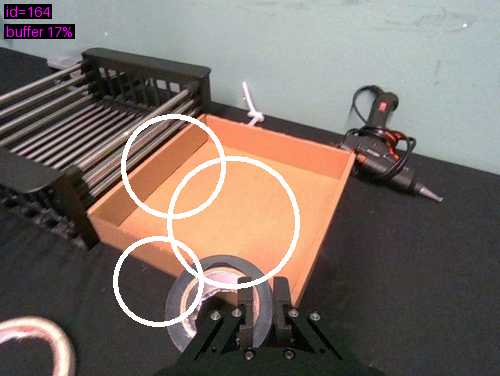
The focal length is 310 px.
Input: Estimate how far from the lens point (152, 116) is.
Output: 32.8 centimeters
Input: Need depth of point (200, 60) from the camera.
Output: 49.2 centimeters
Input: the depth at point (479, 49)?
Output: 32.6 centimeters
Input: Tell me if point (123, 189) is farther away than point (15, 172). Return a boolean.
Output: True
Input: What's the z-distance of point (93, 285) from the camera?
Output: 26.4 centimeters
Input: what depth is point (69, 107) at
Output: 44.8 centimeters
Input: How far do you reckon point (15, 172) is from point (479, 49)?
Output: 45.9 centimeters
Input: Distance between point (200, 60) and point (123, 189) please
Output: 28.5 centimeters
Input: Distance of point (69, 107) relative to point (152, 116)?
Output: 20.6 centimeters
